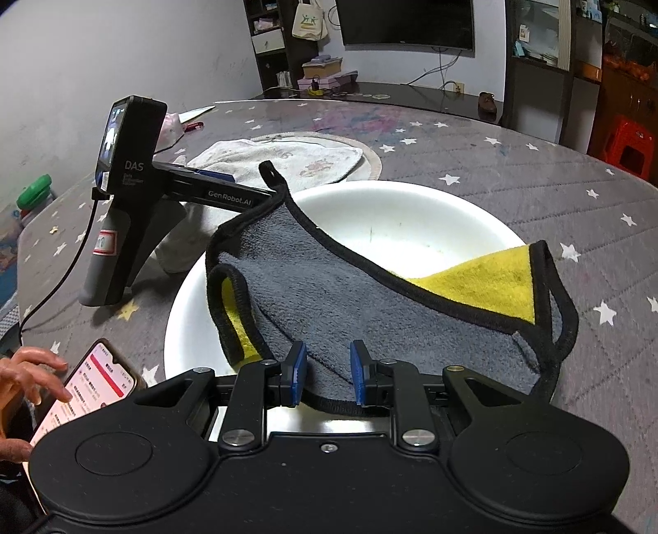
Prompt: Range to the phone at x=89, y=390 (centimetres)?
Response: roughly 16.9 cm

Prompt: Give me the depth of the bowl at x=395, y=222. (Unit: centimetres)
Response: roughly 24.3 cm

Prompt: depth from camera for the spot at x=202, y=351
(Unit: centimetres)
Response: roughly 17.0 cm

